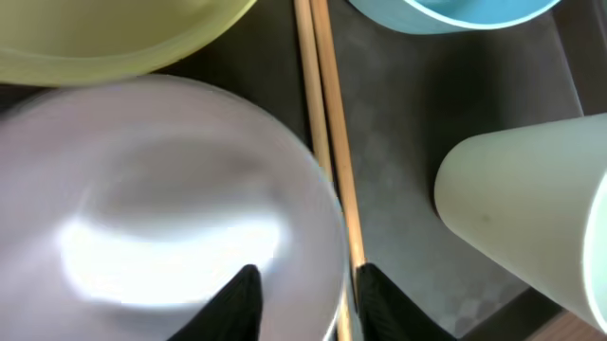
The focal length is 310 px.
Query: For this image, determine the depth of the white bowl at (x=152, y=208). No need to be exact.
Result: 12 cm
Query: Looking at this photo, what's the depth of the point at (x=160, y=124)? No need to be exact.
Result: 11 cm
Query: Which object lies further away from the lens, the point at (x=174, y=61) or the point at (x=246, y=87)?
Result: the point at (x=246, y=87)
